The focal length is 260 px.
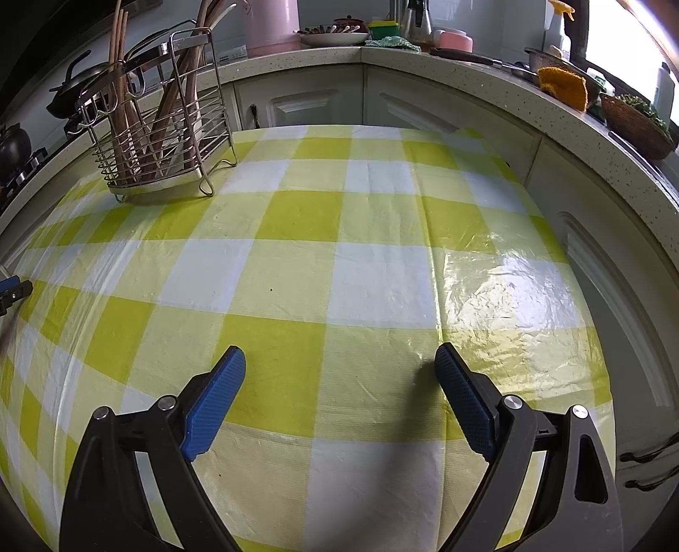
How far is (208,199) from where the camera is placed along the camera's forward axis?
0.665ft

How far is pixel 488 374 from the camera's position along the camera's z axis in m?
0.11

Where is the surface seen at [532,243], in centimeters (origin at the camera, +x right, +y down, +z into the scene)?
(15.3, -3.0, 16.7)

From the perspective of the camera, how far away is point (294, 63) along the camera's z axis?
384mm

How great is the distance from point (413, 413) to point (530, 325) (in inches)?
3.55

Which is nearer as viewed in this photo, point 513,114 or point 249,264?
point 249,264

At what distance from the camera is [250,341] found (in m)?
0.13

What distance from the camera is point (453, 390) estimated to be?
9.1 centimetres

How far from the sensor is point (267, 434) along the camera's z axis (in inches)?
3.87

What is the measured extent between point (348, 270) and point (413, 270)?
39mm

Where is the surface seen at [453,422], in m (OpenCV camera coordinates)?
(0.051, 0.065, 0.099)

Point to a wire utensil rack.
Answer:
(158,140)

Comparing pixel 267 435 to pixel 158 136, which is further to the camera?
pixel 158 136

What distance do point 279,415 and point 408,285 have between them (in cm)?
9.6

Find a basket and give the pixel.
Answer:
[637,123]

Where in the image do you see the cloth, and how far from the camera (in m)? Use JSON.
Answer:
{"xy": [361, 254], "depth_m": 0.159}

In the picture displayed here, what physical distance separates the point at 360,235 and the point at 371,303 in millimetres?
52

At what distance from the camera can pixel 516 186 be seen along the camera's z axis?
21.8 centimetres

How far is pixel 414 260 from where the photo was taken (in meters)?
0.16

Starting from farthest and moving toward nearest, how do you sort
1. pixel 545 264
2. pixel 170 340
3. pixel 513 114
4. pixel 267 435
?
pixel 513 114 > pixel 545 264 > pixel 170 340 > pixel 267 435
